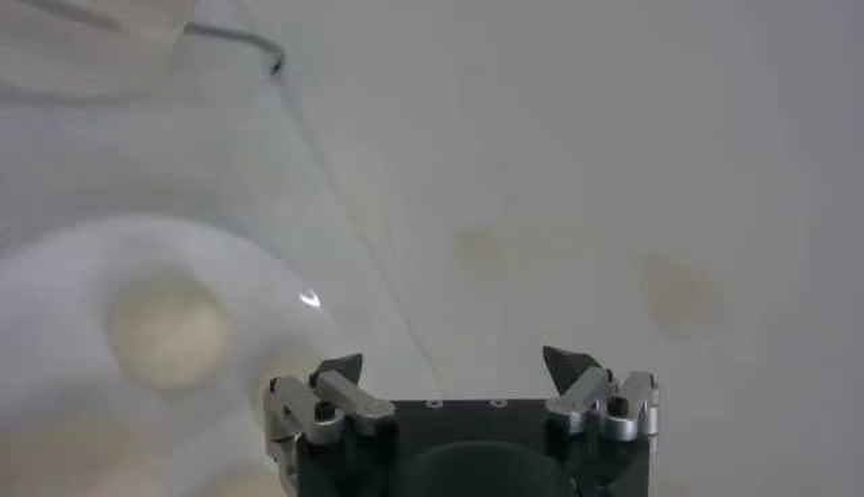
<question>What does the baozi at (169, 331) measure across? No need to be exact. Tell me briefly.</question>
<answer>Just about 95 mm.</answer>
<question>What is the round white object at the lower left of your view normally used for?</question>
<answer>It is a plate, normally used for holding or serving food.</answer>
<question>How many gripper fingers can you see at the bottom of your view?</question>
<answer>Two fingers</answer>
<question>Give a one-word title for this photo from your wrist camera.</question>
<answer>Buns</answer>
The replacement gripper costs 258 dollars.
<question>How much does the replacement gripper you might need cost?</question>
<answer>The replacement gripper costs 258 dollars.</answer>
